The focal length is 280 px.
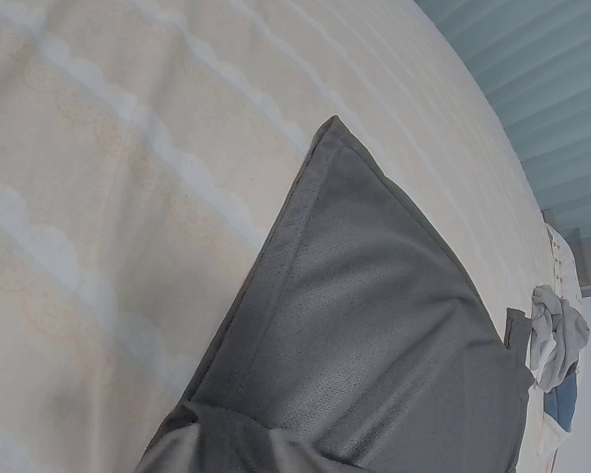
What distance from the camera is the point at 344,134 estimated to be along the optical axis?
0.674ft

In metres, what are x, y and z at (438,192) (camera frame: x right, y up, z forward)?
(0.158, 0.052, 0.305)

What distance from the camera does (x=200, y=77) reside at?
0.156 m

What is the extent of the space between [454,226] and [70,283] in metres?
0.353

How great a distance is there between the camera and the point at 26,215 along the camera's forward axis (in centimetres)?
8.0

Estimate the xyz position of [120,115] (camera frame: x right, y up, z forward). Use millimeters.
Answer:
(-82, 64, 118)

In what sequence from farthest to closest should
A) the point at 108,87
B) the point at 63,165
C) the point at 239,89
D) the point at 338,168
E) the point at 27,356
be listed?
the point at 338,168 → the point at 239,89 → the point at 108,87 → the point at 63,165 → the point at 27,356

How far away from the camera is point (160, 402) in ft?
0.299

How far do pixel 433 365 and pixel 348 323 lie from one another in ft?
0.360

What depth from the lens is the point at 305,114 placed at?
7.94 inches

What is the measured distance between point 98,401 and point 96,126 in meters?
0.124

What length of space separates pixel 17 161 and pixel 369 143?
9.59 inches

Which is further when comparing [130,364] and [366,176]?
[366,176]

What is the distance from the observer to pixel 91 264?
0.301 feet

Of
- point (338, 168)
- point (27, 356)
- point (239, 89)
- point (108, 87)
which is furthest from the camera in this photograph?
point (338, 168)

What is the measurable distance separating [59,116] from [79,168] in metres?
0.032

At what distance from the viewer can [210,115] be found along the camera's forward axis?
0.496 feet

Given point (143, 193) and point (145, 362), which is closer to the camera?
point (145, 362)

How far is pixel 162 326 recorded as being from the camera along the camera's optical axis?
0.102 metres

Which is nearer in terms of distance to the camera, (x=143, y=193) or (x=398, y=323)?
(x=143, y=193)

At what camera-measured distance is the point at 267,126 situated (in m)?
0.175

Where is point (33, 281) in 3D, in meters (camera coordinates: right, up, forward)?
(-0.099, -0.013, 0.076)

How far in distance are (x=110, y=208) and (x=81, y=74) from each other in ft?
0.266
